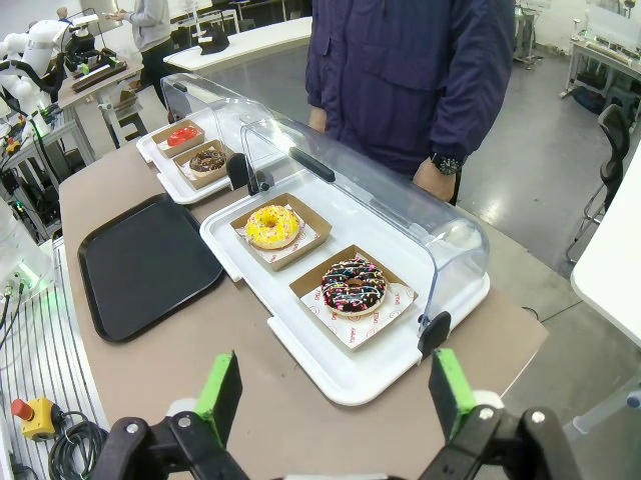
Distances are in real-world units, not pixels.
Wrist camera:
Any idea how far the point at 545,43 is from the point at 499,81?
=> About 488.7 centimeters.
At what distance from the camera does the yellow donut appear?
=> About 63.5 centimeters.
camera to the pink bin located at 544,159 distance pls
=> No pink bin in view, so I can't say.
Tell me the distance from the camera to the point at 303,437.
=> About 40.2 centimeters.
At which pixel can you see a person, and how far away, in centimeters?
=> 401,70, 63.2 centimeters
